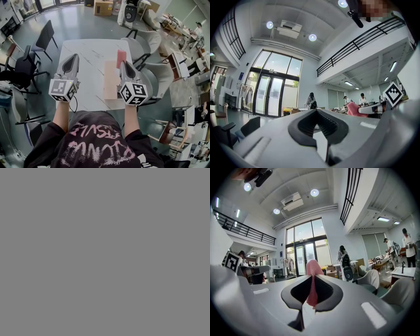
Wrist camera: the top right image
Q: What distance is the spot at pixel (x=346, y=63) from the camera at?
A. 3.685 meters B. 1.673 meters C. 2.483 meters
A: B. 1.673 meters
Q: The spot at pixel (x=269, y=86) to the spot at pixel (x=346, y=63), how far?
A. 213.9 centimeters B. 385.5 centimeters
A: B. 385.5 centimeters
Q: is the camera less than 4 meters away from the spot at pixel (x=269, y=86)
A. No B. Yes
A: B. Yes
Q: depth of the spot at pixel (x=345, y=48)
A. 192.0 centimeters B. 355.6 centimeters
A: A. 192.0 centimeters
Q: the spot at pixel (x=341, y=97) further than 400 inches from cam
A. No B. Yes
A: A. No
